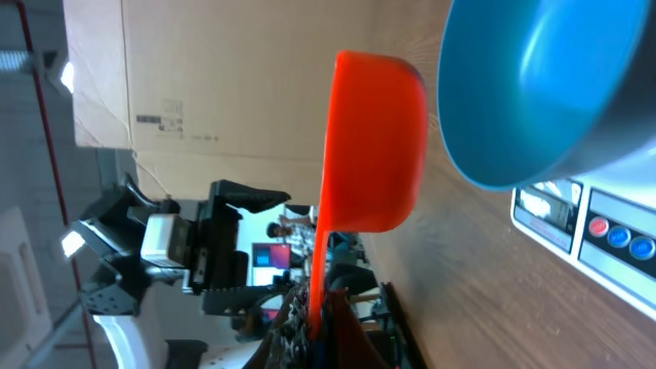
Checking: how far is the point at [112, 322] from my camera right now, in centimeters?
42.9 centimeters
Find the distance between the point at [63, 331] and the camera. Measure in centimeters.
313.8 centimeters
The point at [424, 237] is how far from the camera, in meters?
0.545 meters
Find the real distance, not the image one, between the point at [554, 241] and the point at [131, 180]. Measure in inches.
16.5 inches
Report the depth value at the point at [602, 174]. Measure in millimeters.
212 millimeters
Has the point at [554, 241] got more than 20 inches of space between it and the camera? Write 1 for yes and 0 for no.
0
